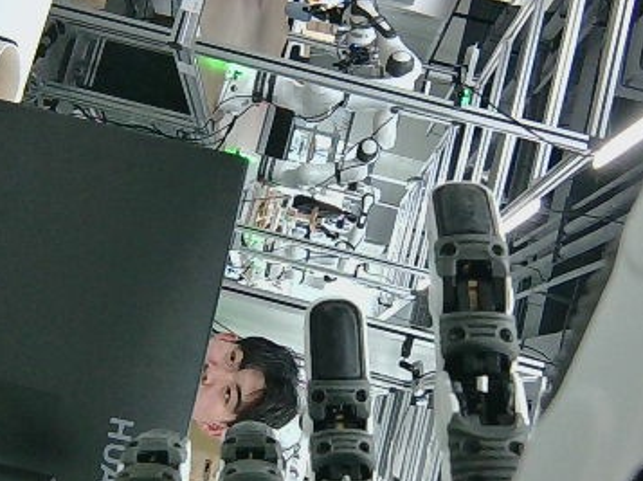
**Question:** What's farther from the viewpoint: the point at (454, 417) or the point at (155, 370)?
**Answer:** point at (155, 370)

**Question:** What's farther from the viewpoint: the point at (485, 319) or the point at (94, 328)?
**Answer:** point at (94, 328)

**Question:** What's farther from the viewpoint: the point at (512, 460) or the point at (337, 445)?
**Answer:** point at (337, 445)

**Question:** distance camera the point at (182, 65)
Use centimetres. Number only.
**Answer:** 243.9

**Question:** What is the direct line distance between the point at (454, 417) and the point at (182, 65)? Use centimetres. Number only.
**Answer:** 235.9

**Question:** Please give distance of the point at (94, 328) from the point at (485, 319). Use centimetres. Number only.
**Answer:** 48.6

